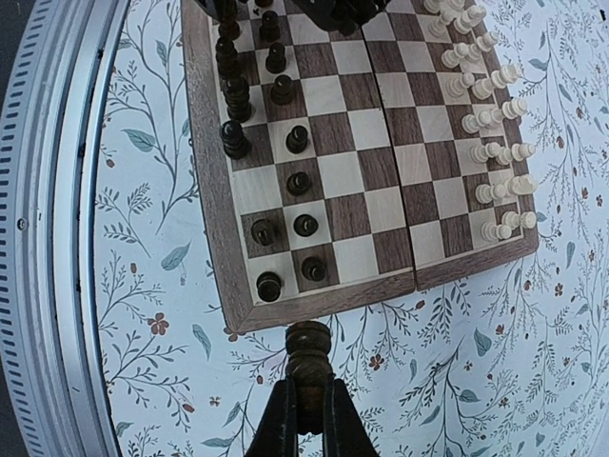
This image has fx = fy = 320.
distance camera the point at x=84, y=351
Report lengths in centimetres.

Approx. 22.5 cm

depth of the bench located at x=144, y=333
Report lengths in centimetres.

Approx. 23.3 cm

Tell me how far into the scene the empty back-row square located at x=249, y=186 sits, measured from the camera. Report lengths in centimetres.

Approx. 22.0 cm

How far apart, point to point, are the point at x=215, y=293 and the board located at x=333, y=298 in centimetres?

Approx. 9.1 cm

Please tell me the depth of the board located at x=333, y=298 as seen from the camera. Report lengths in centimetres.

Approx. 22.8 cm

